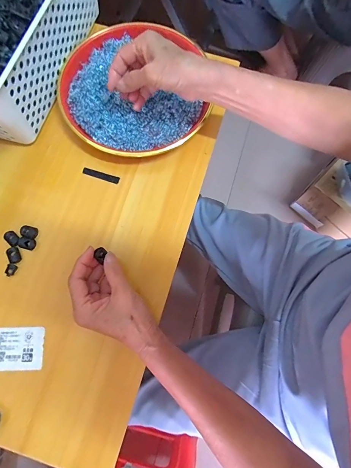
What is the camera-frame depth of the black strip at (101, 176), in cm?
39.7
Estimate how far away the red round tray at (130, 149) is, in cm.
40.8
